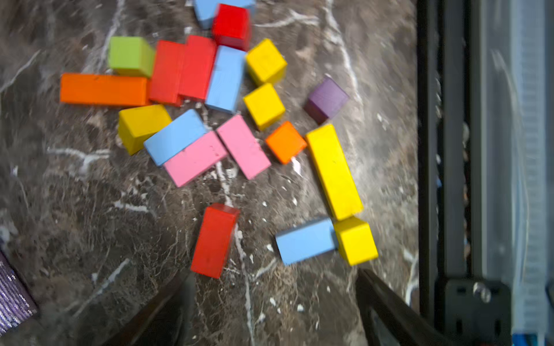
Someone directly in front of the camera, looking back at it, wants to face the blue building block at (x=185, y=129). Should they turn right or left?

right

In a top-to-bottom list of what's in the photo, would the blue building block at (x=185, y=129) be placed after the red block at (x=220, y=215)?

no

